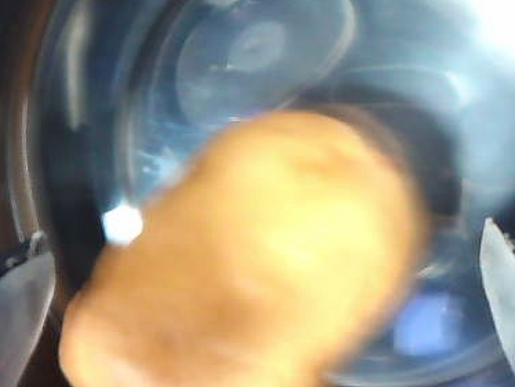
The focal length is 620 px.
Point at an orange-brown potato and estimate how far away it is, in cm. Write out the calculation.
Location: (247, 272)
Opposite edges: (149, 205), (325, 370)
Apparent span = √((325 - 149)² + (370 - 205)²) = 241 px
Physical span ≈ 4.9 cm
Distance = focal length × physical span / apparent span = 620 × 4.9 / 241 = 12.6 cm
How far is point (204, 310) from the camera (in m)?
0.12
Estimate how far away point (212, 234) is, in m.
0.12
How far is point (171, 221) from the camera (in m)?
0.13
